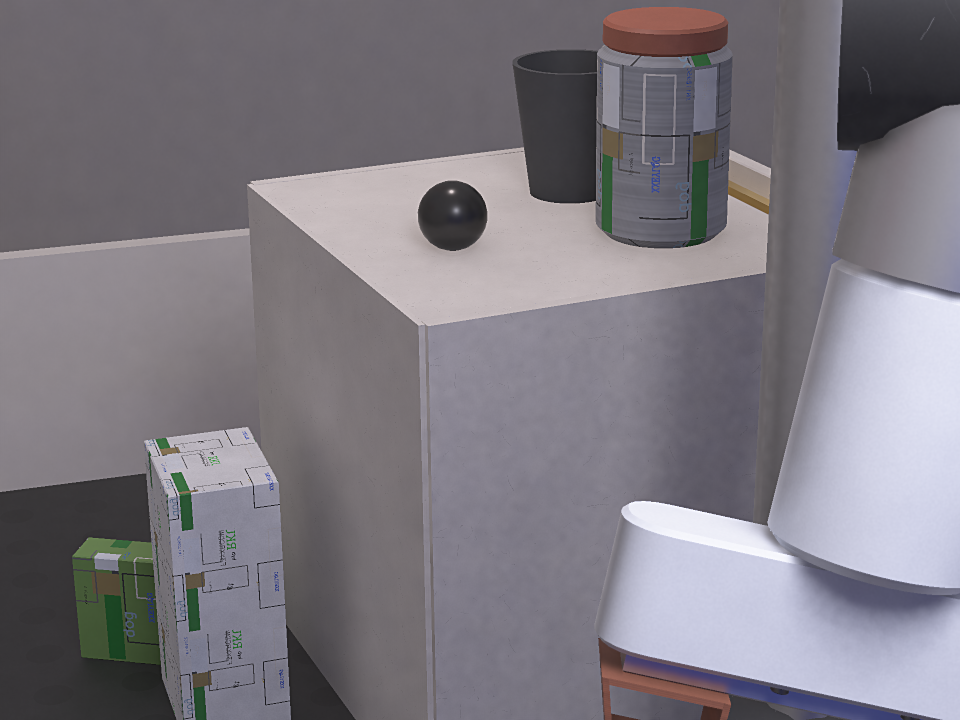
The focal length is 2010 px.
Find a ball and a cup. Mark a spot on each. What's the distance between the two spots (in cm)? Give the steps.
Ball: at (452, 215), depth ~ 112.1 cm
Cup: at (559, 123), depth ~ 120.7 cm
Difference in the image plane ~ 8.8 cm
Depth difference = 120.7 - 112.1 = 8.6 cm
Total distance = sqrt(difference in the image plane**2 + depth difference**2) = sqrt(8.8**2 + 8.6**2) = 12.3 cm
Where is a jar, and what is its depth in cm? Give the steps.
Position in the image: (663, 126)
Edge pixels: (596, 126), (729, 128)
Apparent span = sqrt((729 - 596)**2 + (128 - 126)**2) = 133 px
Real span ~ 7.5 cm
Distance from the camera = focal length * real span / apparent span = 2010 * 7.5 / 133 = 113.3 cm
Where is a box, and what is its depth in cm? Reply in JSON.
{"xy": [218, 576], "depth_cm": 118.0}
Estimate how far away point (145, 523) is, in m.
1.506
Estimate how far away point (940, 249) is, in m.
0.474
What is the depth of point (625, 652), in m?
0.508
